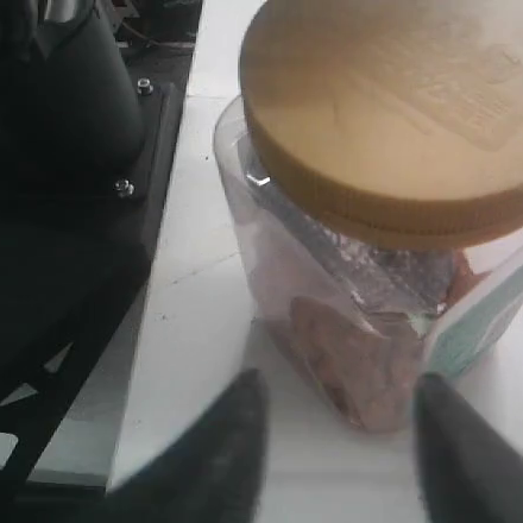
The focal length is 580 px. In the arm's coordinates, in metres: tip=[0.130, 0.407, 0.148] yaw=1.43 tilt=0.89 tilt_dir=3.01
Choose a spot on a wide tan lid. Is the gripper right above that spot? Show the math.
Wide tan lid: pixel (418, 100)
Spot straight below the gripper: (330, 514)
Offset right in the picture ≈ 0.019 m
Offset up in the picture ≈ 0.072 m
Picture right, in the arm's axes = (cos(yaw), sin(yaw)) = (cos(1.43), sin(1.43)) = (0.140, 0.990)
Picture up, in the arm's axes = (-sin(yaw), cos(yaw)) = (-0.990, 0.140)
Move = offset right × picture right + offset up × picture up = 0.019 × (0.140, 0.990) + 0.072 × (-0.990, 0.140) = (-0.069, 0.029) m
Target = tip + move = (0.130, 0.407) + (-0.069, 0.029) = (0.061, 0.436) m
Distance to move = √((-0.069)² + 0.029²) = 0.075 m
Lined up (within 0.02 m)? 0.075 ≥ 0.02, so no
